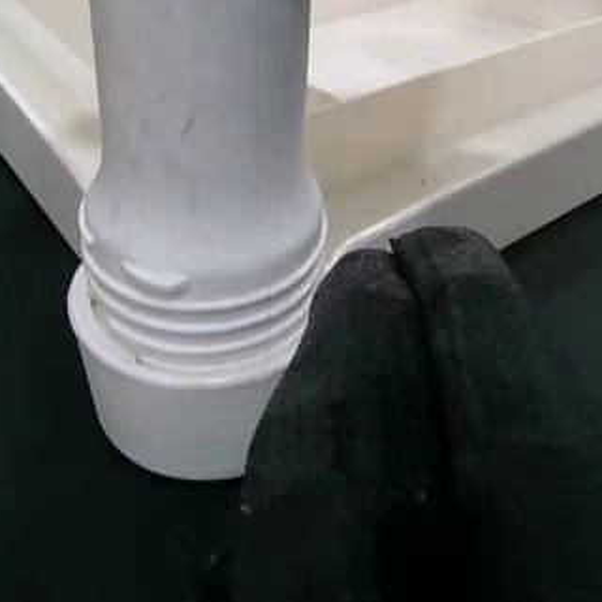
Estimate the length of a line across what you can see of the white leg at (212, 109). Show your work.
Physical size ≈ 2.9 cm
Endpoints: (99, 110), (303, 109)
Size in pixels = √((303 − 99)² + (110 − 109)²) = 204 px
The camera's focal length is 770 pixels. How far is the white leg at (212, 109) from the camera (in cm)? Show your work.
Depth = focal length × physical size ÷ size in pixels = 770 × 2.9 ÷ 204 = 10.9 cm
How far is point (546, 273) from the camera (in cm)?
20.6
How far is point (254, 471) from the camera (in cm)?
6.2
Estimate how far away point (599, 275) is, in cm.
21.0
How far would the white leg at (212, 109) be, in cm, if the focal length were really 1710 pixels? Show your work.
Depth = focal length × physical size ÷ size in pixels = 1710 × 2.9 ÷ 204 = 24.3 cm
